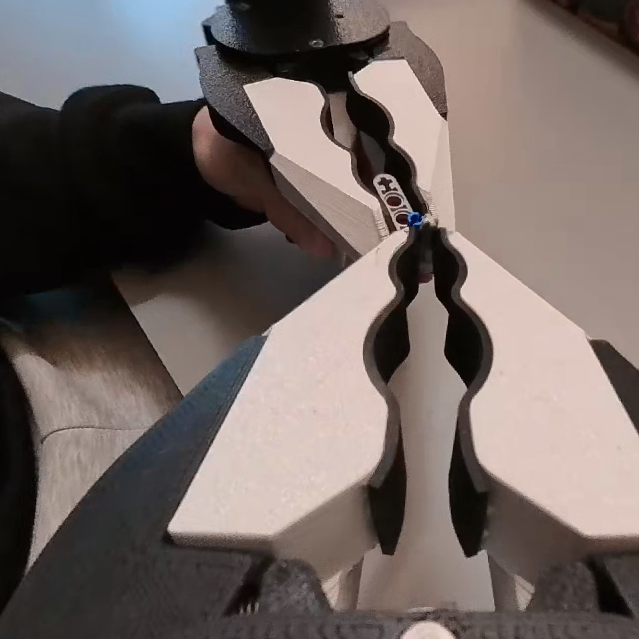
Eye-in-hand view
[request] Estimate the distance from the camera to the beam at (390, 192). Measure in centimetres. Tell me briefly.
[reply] The depth is 16.7 centimeters.
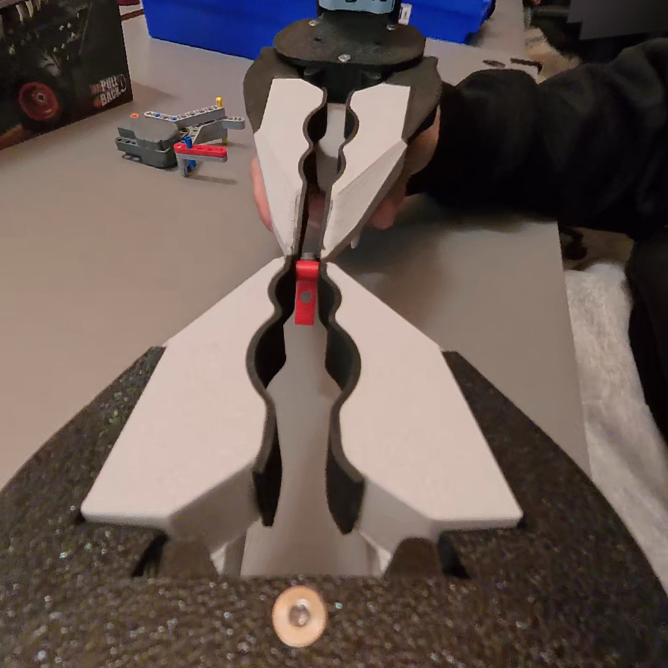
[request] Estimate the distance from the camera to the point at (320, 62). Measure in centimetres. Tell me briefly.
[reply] The depth is 20.2 centimeters.
